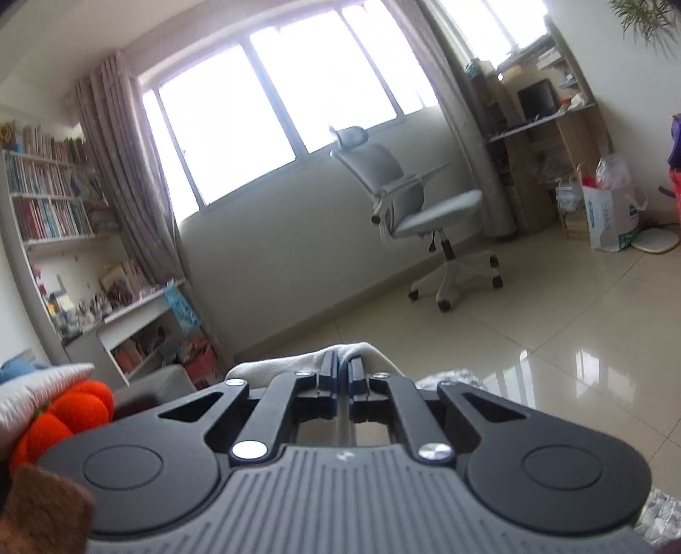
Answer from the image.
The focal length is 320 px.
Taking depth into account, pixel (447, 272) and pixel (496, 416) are 1.68 m apart.
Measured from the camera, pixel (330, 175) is 2.07 m away.
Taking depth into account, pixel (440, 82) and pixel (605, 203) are 1.37 m apart.
